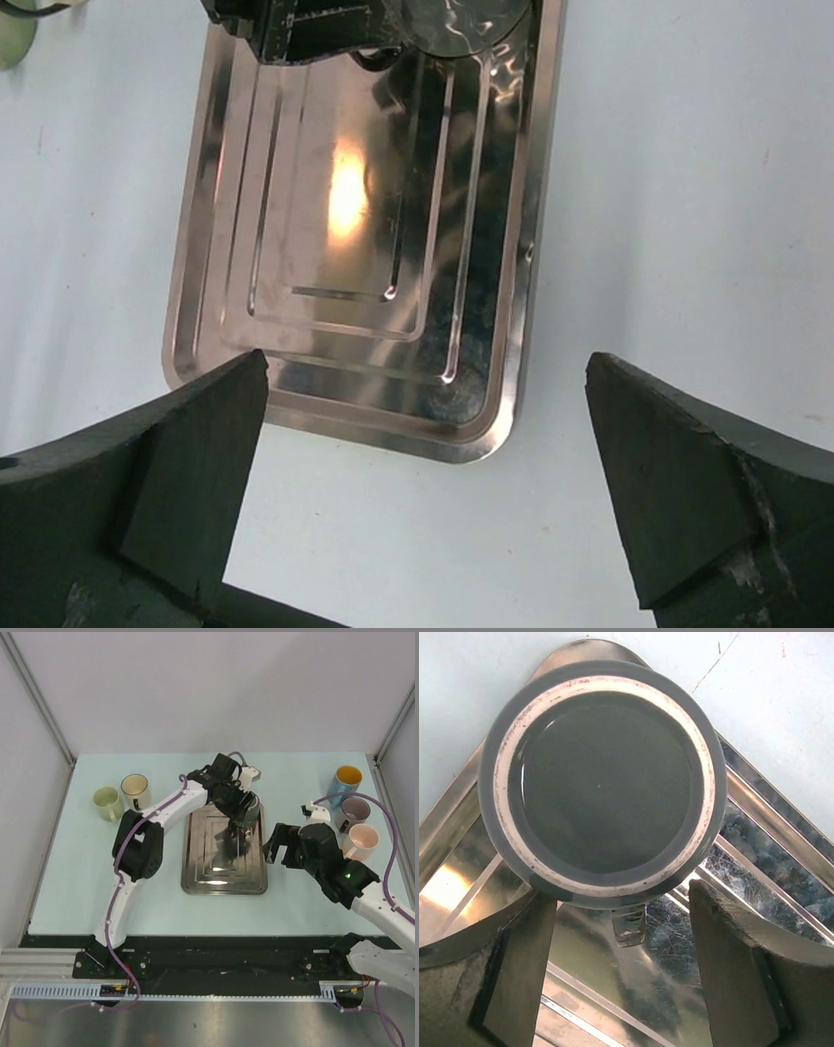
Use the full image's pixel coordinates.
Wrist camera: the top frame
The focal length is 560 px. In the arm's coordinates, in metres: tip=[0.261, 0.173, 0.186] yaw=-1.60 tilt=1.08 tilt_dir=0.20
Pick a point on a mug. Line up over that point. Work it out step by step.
Mug: pixel (453, 0)
Where the gripper would land: (549, 372)
Gap right in the picture ≈ -0.032 m
Gap up in the picture ≈ 0.191 m
Picture right, in the arm's axes = (cos(yaw), sin(yaw)) = (cos(-1.60), sin(-1.60)) = (-0.029, -1.000)
Picture up, in the arm's axes = (-sin(yaw), cos(yaw)) = (1.000, -0.029)
Move = gap right · picture right + gap up · picture up = -0.032 · (-0.029, -1.000) + 0.191 · (1.000, -0.029) = (0.192, 0.026) m
New position = tip + move = (0.261, 0.173) + (0.192, 0.026) = (0.453, 0.199) m
Length of the move = √(0.192² + 0.026²) = 0.194 m
Already lined up (within 0.02 m)? 0.194 ≥ 0.02, so no
